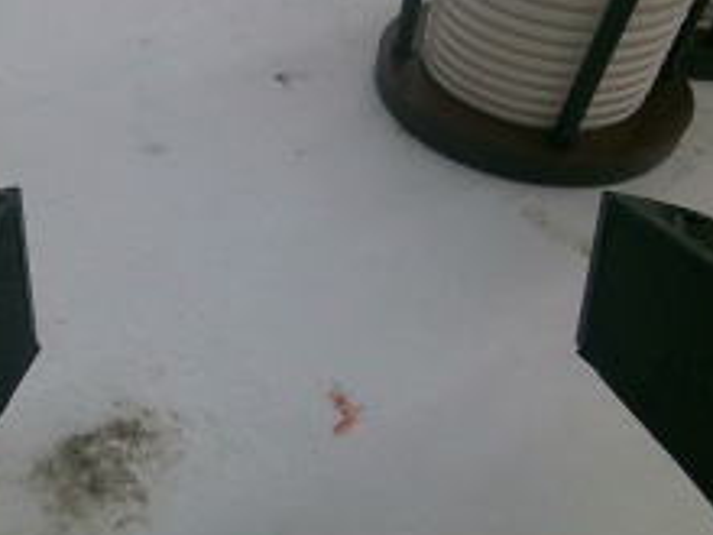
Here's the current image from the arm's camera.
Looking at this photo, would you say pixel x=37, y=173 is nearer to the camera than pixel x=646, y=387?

No.

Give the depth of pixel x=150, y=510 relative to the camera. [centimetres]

14.2

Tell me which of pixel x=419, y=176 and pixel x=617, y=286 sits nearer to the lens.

pixel x=617, y=286

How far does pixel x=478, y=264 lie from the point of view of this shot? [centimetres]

20.3

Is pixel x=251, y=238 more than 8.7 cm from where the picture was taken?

Yes.

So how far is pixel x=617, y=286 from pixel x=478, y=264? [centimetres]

10.1

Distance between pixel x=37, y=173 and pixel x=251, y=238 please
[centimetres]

7.1

